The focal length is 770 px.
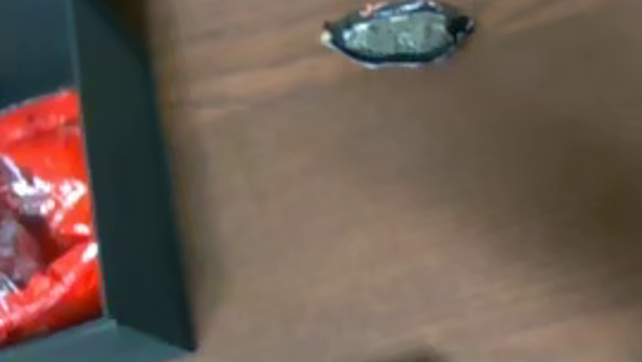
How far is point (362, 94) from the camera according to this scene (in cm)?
43.0

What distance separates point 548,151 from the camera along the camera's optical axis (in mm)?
389

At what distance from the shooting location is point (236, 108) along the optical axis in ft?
1.47

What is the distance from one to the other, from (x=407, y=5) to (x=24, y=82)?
0.22 m

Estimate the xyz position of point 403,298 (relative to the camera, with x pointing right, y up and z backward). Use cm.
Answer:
(4.1, -5.8, -37.9)

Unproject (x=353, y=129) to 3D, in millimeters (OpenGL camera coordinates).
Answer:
(19, 27, -423)

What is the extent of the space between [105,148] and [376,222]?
0.434ft

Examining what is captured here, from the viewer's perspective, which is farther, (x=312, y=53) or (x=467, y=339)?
(x=312, y=53)

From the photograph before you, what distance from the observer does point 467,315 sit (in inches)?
14.46

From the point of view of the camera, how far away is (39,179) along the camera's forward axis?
402mm

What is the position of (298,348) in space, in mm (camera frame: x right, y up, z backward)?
(-10, -83, -384)

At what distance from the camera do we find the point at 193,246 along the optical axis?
42.1cm

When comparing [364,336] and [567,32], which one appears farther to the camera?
[567,32]

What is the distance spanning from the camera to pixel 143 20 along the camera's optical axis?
489mm

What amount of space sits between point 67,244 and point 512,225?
0.699 ft

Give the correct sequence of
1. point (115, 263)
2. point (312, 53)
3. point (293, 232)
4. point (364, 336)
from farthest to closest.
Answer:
point (312, 53)
point (293, 232)
point (364, 336)
point (115, 263)

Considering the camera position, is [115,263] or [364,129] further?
[364,129]

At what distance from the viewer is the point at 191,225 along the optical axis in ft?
1.40

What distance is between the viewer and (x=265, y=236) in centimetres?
41.3

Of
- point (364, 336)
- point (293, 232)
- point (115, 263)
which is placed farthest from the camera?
point (293, 232)

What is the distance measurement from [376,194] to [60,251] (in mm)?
152

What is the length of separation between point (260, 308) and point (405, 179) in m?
0.10

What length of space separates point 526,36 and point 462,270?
0.14 metres
